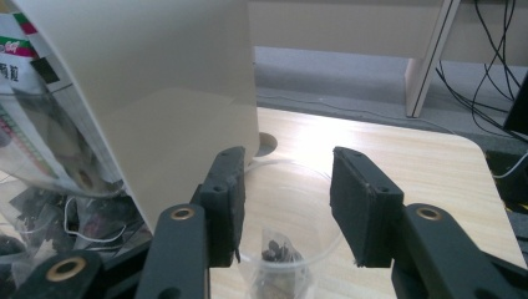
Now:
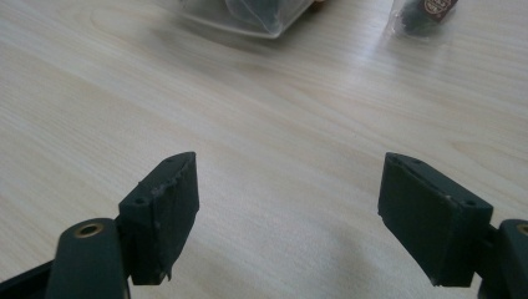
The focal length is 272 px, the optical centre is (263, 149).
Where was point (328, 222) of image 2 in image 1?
out of view
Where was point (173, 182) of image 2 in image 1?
on the gripper
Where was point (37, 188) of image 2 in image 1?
out of view
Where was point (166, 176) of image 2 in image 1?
on the gripper
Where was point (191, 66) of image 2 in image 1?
out of view
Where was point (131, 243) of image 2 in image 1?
on the gripper
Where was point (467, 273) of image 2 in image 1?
on the gripper
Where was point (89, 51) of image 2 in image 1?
out of view
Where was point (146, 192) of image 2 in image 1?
on the gripper
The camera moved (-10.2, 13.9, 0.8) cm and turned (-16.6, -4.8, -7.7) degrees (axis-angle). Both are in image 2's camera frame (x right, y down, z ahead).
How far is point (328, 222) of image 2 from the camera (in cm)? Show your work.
Match in image 1: out of view, so can't triangulate
Depth ≈ 12.8 cm
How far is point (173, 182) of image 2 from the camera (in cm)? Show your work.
Match in image 1: it moves with the camera, so can't triangulate
Depth ≈ 7.6 cm
